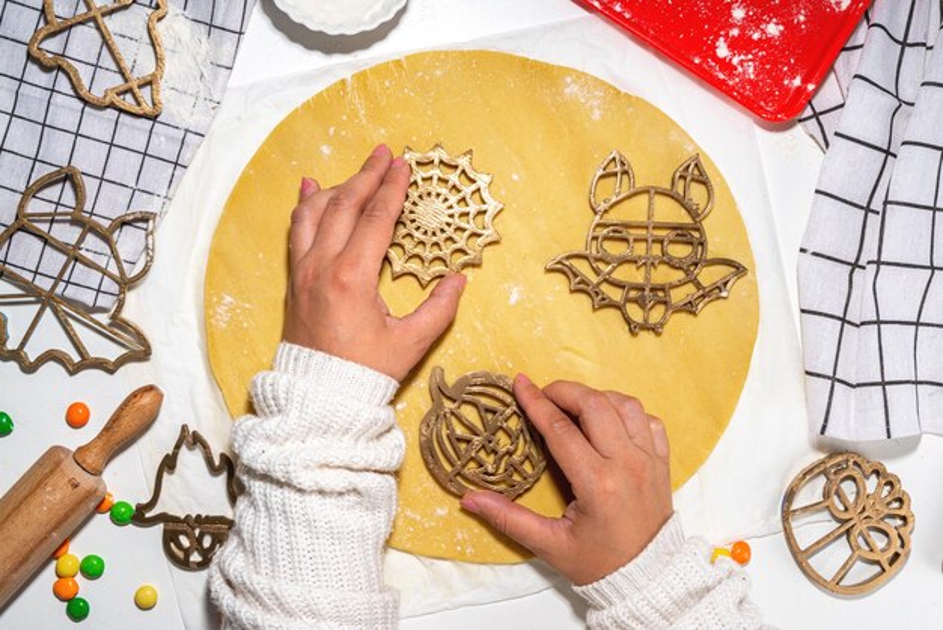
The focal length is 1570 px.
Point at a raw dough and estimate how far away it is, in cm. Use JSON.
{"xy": [512, 278], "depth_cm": 100.9}
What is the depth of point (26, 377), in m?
1.011
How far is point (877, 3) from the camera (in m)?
1.036
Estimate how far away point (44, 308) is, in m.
1.004
